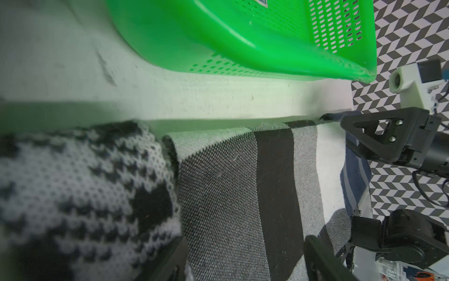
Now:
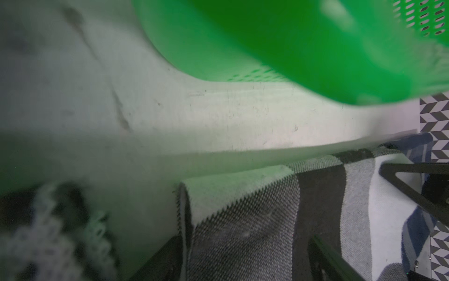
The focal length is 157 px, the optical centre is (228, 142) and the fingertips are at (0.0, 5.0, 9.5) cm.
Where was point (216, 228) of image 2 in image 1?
[196, 165]
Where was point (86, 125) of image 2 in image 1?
[76, 77]
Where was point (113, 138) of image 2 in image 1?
[100, 89]
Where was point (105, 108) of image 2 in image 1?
[91, 65]
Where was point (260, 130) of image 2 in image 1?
[222, 105]
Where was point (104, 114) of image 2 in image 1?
[90, 69]
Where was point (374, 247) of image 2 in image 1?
[323, 196]
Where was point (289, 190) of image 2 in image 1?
[248, 142]
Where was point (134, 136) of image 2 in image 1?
[118, 89]
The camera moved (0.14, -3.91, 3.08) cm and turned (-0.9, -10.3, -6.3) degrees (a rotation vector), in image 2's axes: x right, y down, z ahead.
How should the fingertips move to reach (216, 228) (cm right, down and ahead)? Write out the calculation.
Match in image 1: (196, 165)
Lens distortion: small
With the camera's turn undone = (196, 165) rotated by (0.9, 10.3, 6.3) degrees = (223, 160)
Shift in y = 160 - 228 = -68 px
Pixels from centre = 160 - 142 = 18 px
Depth = (focal length * move down - pixels from centre * move ahead) / shift = (157 * (-3.91) - 18 * 3.08) / (-68) = (-613.87 - 55.44) / (-68) = -669.31 / (-68) = 9.8 cm
Right of the camera: about -0.8 cm
Down from the camera: about 5.0 cm
Offset = (right, down, depth) - fingertips = (-0.8, 5.0, 9.8) - (0.0, 5.0, 9.5) = (-0.8, 0.0, 0.3) cm
Would the fingertips close on that exact spot? yes
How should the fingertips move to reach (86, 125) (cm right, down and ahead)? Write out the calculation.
Match in image 1: (76, 77)
Lens distortion: small
With the camera's turn undone = (76, 77) rotated by (0.9, 10.3, 6.3) degrees = (129, 70)
Shift in y = 70 - 125 = -55 px
Pixels from centre = 70 - 142 = -72 px
Depth = (focal length * move down - pixels from centre * move ahead) / shift = (157 * (-3.91) - (-72) * 3.08) / (-55) = (-613.87 - (-221.76)) / (-55) = -392.11 / (-55) = 7.1 cm
Right of the camera = (x - centre x) * depth / focal length = (86 - 228) * 7.1 / 157 = -6.4 cm
Down from the camera = (y - centre y) * depth / focal length = (125 - 142) * 7.1 / 157 = -0.8 cm
Offset = (right, down, depth) - fingertips = (-6.4, -0.8, 7.1) - (0.0, 5.0, 9.5) = (-6.4, -5.8, -2.4) cm
Would the fingertips close on that exact spot? no
